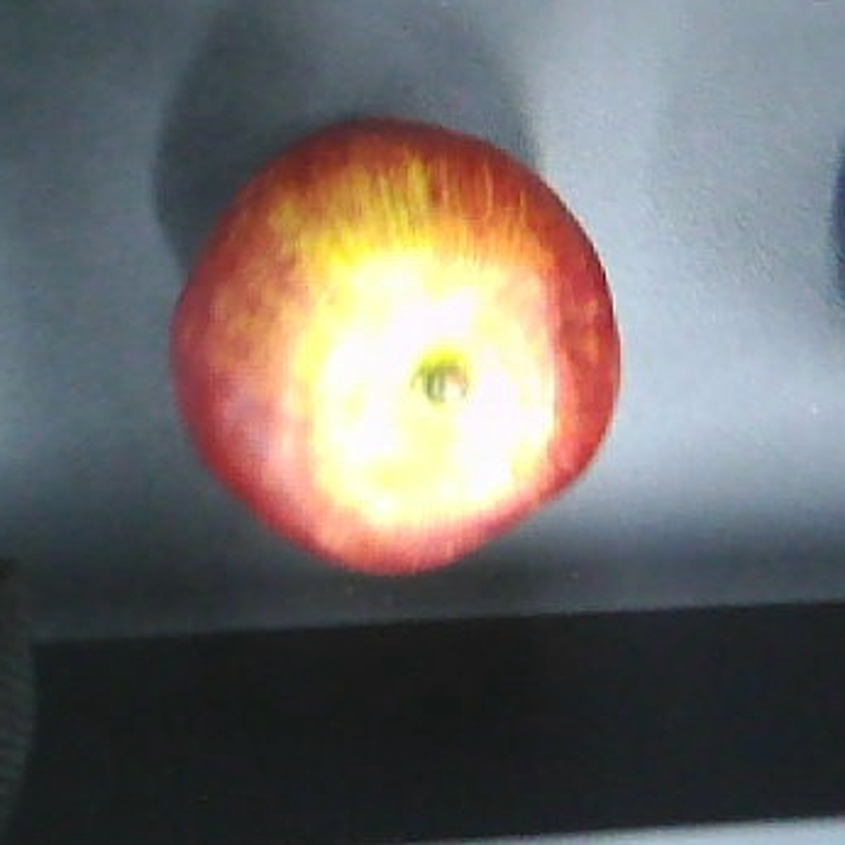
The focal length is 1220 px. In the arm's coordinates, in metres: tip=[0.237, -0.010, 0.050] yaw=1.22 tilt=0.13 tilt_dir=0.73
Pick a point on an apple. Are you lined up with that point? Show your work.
Apple: at (399, 335)
Spot straight below the gripper: (404, 399)
Gap right in the picture ≈ -0.001 m
Gap up in the picture ≈ 0.009 m
Picture right, in the arm's axes = (cos(yaw), sin(yaw)) = (cos(1.22), sin(1.22)) = (0.344, 0.939)
Picture up, in the arm's axes = (-sin(yaw), cos(yaw)) = (-0.939, 0.344)
Move = gap right * picture right + gap up * picture up = -0.001 * (0.344, 0.939) + 0.009 * (-0.939, 0.344) = (-0.009, 0.002) m
Goal = tip + move = (0.237, -0.010) + (-0.009, 0.002) = (0.228, -0.008) m
Length of the move = sqrt((-0.009)^2 + 0.002^2) = 0.009 m
Lined up (within 0.02 m)? 0.009 < 0.02, so yes
